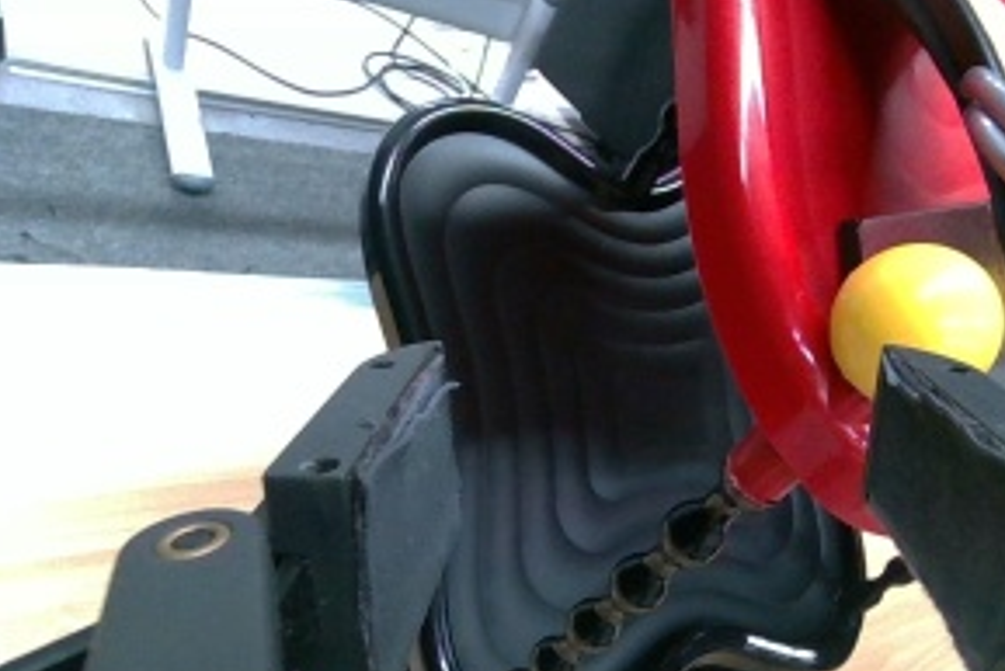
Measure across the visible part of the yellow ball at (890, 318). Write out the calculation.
Actual size ≈ 3.0 cm
Opposite edges: (831, 331), (998, 296)
Size in pixels = √((998 − 831)² + (331 − 296)²) = 171 px
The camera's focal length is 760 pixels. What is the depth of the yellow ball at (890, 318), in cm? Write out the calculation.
Distance from the camera = focal length × actual size ÷ size in pixels = 760 × 3.0 ÷ 171 = 13.3 cm
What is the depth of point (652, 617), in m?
0.370
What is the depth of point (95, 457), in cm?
39.1
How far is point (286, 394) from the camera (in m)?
0.472
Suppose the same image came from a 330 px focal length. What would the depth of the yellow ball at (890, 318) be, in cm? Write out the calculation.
Distance from the camera = focal length × actual size ÷ size in pixels = 330 × 3.0 ÷ 171 = 5.8 cm
